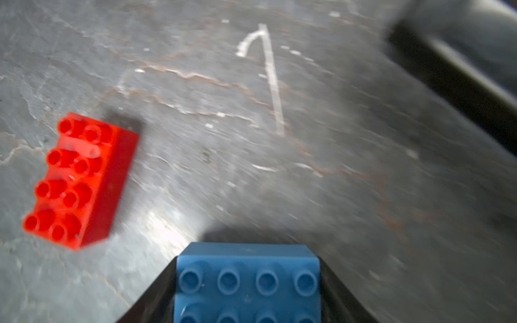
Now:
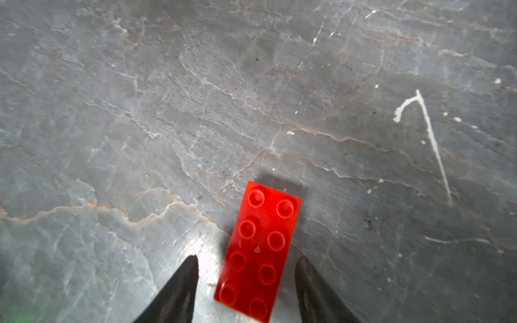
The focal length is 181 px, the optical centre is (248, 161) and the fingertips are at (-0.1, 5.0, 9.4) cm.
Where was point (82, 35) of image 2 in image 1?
out of view
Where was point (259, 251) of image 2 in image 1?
[65, 178]
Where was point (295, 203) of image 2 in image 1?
[107, 130]
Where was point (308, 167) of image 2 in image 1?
[154, 105]
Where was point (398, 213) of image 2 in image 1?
[233, 145]
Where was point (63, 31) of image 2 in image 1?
out of view
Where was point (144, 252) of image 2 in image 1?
out of view
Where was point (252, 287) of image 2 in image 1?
[55, 214]
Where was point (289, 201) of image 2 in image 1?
[97, 127]
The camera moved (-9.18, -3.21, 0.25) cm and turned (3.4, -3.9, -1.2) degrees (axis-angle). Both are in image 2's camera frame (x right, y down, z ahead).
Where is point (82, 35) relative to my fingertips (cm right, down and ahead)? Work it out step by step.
Match in image 1: out of view, so can't triangulate
Estimated depth ≈ 16.5 cm
Right of the camera ≈ -15.1 cm
Down from the camera ≈ -10.8 cm
From the fingertips = (right, down, depth) - fingertips = (-15.1, -10.8, 16.5) - (-0.1, 5.0, 9.4) = (-15.0, -15.8, 7.1) cm
Would the fingertips close on that exact spot? no
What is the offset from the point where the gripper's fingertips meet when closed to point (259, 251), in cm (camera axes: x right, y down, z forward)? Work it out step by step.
Match in image 1: (65, 178)
Lens distortion: small
With the camera's turn undone = (65, 178) rotated by (-3.4, 3.9, 1.2) degrees = (87, 184)
Shift in x = 87 - 259 = -172 px
Pixels from centre = 87 - 248 = -161 px
Depth = (focal length × move right - pixels from centre × move ahead) / shift = (181 × (-9.18) - (-161) × 0.25) / (-172) = (-1661.58 - (-40.25)) / (-172) = -1621.33 / (-172) = 9.4 cm
Right of the camera ≈ 0.6 cm
Down from the camera ≈ 4.4 cm
From the fingertips = (right, down, depth) - fingertips = (0.6, 4.4, 9.4) - (-0.1, 5.0, 9.4) = (0.7, -0.6, 0.0) cm
Would the fingertips close on that exact spot? yes
